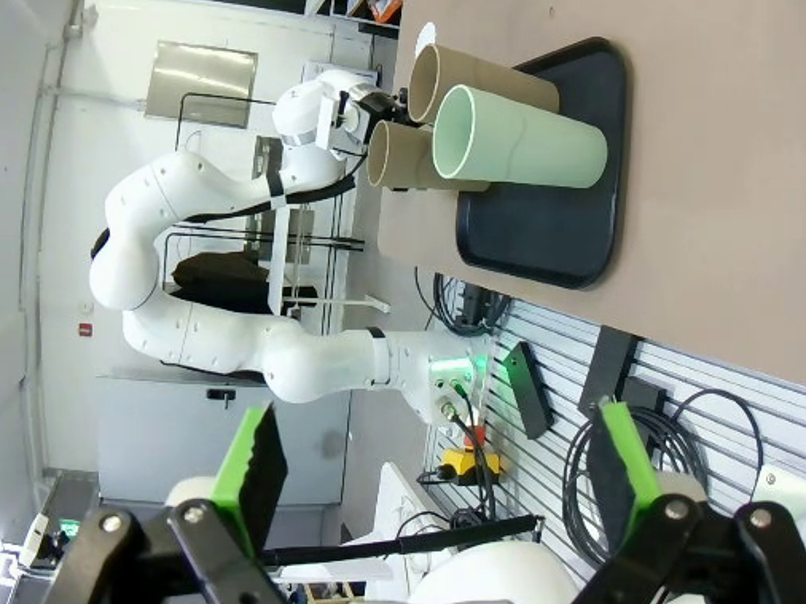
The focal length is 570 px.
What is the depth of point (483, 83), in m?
0.577
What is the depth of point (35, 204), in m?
3.601
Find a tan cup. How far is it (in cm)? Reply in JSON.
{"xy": [442, 67], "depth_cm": 55.6}
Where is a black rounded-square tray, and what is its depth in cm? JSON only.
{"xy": [551, 235], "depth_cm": 62.6}
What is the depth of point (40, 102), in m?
3.488
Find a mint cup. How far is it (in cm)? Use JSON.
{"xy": [491, 136], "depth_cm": 48.1}
